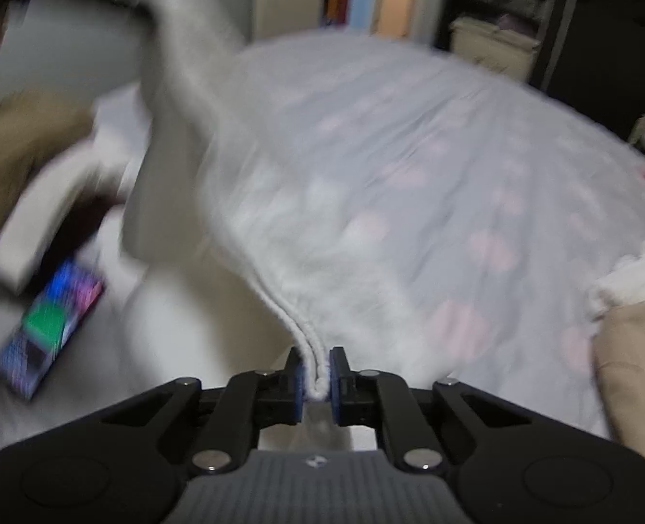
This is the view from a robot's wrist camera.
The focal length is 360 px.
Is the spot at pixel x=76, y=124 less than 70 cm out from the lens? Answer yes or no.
yes
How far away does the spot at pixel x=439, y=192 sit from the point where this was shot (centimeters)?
52.7 cm
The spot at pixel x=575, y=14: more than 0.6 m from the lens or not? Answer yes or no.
yes
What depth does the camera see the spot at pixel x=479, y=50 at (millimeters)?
1865 mm
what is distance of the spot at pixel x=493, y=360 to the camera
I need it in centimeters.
32.9 cm
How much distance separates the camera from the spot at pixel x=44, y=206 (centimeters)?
30.3 cm
